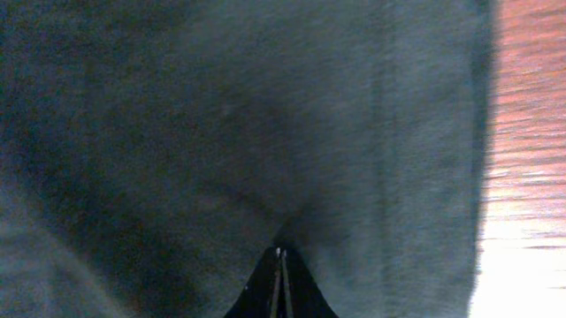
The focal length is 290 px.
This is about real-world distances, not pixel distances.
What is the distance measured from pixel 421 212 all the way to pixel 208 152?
7.1 centimetres

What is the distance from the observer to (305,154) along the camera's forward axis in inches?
3.61

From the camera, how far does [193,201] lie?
0.327 ft

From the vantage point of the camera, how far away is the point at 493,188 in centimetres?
8.5

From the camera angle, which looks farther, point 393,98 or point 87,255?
point 87,255

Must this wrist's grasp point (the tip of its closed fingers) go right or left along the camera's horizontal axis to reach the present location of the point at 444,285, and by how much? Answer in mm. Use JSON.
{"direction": "right", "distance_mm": 52}

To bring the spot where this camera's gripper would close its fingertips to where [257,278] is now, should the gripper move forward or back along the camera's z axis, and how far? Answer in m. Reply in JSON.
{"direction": "back", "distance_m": 0.025}

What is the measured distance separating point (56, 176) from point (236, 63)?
81 mm

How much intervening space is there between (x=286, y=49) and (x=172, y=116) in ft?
0.14

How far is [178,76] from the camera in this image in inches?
3.74

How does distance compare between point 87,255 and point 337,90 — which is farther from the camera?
point 87,255

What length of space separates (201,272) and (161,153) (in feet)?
0.15

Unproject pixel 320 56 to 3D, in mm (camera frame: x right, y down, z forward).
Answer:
(12, -31, 88)

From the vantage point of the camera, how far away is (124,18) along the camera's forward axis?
0.313 ft

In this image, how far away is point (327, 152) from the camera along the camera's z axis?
91 millimetres

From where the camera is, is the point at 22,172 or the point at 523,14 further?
the point at 22,172

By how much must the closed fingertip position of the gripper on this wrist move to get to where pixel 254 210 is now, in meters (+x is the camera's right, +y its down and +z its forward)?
(-0.009, -0.017, 0.002)

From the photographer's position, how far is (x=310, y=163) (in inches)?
3.62

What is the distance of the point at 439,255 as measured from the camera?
9.0 centimetres

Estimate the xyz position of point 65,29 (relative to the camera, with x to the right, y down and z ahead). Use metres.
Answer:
(-0.075, -0.045, 0.099)

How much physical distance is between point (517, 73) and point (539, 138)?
0.02 metres

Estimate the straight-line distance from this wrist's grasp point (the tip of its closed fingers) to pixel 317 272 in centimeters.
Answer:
1.3

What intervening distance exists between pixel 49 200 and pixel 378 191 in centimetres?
12.1

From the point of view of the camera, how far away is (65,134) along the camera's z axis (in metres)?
0.10

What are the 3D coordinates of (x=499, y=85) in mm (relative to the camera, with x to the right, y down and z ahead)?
(63, -21, 81)
